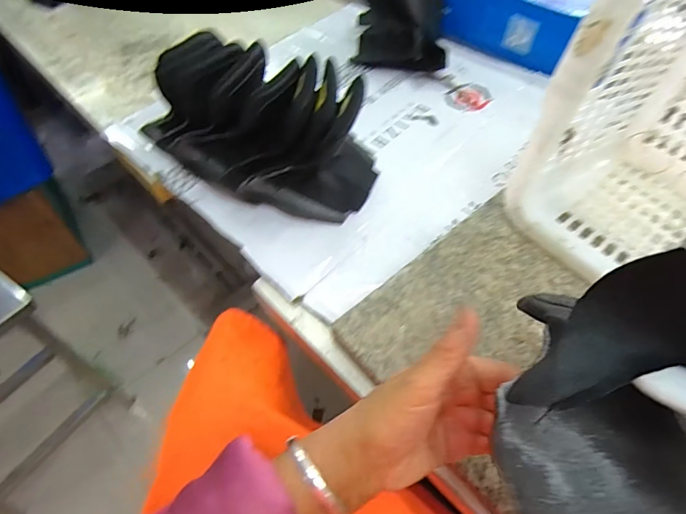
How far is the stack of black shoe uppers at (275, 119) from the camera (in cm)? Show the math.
Opposite edges: (142, 128), (374, 184)
True size ≈ 28.1 cm
Size in the image = √((374 − 142)² + (184 − 128)²) = 239 px
Focal length ≈ 410 px
Distance from the camera = focal length × true size ÷ size in the image = 410 × 28.1 ÷ 239 = 48.2 cm
